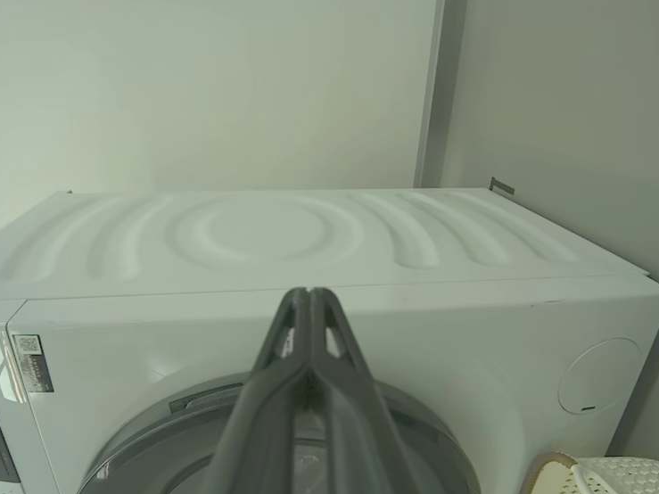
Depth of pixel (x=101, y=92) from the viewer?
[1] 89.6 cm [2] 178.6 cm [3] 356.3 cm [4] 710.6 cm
[1] 89.6 cm
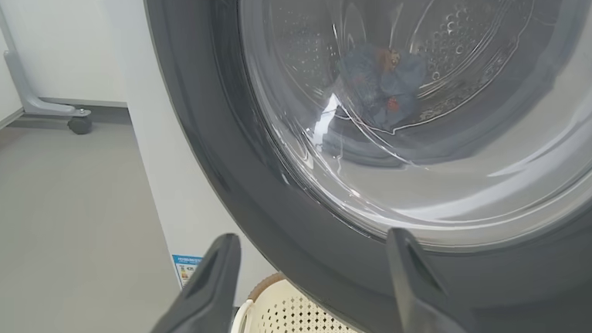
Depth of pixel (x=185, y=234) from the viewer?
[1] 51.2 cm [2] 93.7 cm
[1] 51.2 cm
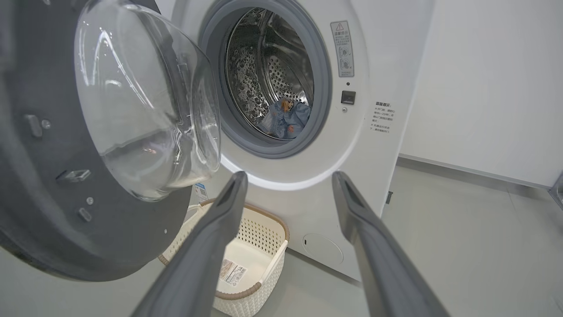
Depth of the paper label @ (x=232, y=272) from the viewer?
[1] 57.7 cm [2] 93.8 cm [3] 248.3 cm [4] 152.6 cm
[1] 57.7 cm
